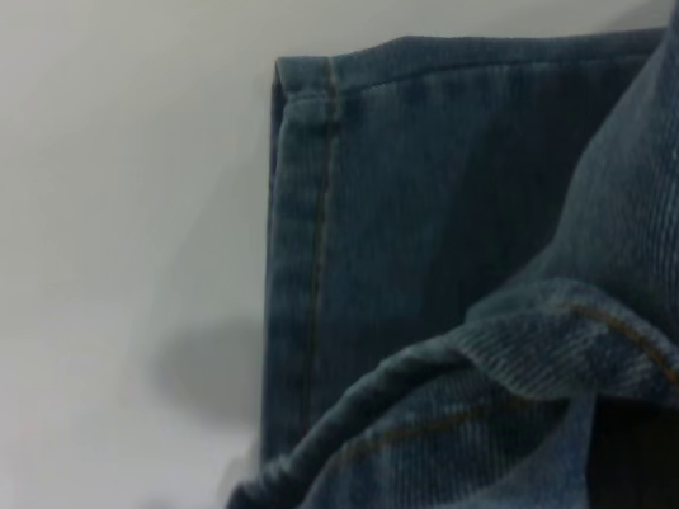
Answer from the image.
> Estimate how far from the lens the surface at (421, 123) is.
26.6 centimeters
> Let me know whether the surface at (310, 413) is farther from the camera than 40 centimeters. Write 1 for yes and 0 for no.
0
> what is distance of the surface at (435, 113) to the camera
26.6 centimeters
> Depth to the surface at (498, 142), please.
26.3 centimeters
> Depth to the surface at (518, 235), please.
25.7 centimeters
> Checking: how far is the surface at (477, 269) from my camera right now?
25.7 centimeters
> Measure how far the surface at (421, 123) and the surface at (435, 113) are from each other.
0.6 centimeters
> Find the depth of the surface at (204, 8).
28.5 centimeters
